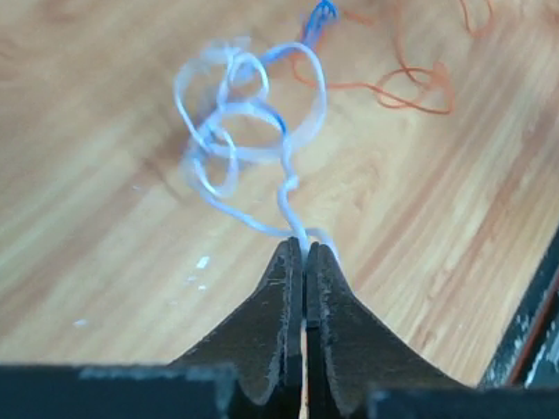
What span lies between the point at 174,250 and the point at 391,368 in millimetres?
259

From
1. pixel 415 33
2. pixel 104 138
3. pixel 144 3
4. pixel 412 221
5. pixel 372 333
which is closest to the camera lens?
pixel 372 333

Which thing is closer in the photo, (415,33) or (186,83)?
(186,83)

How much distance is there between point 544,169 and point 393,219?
7.24 inches

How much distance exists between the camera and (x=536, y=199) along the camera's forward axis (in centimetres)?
49.3

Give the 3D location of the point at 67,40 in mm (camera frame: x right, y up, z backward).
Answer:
(-109, 87, -311)

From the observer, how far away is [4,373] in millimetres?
36

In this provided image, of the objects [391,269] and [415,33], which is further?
[415,33]

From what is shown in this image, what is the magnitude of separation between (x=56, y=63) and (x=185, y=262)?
0.401 ft

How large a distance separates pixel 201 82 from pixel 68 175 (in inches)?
3.68

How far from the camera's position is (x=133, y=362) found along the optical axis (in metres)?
0.307

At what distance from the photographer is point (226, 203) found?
345 mm

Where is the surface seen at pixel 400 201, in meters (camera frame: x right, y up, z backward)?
(0.084, 0.005, -0.413)

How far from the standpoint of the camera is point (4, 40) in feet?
0.969

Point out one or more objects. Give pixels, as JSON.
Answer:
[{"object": "orange cable", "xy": [412, 83]}, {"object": "white cable", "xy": [246, 113]}]

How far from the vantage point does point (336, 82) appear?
15.70 inches

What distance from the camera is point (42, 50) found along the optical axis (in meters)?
0.304

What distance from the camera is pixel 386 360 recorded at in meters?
0.079
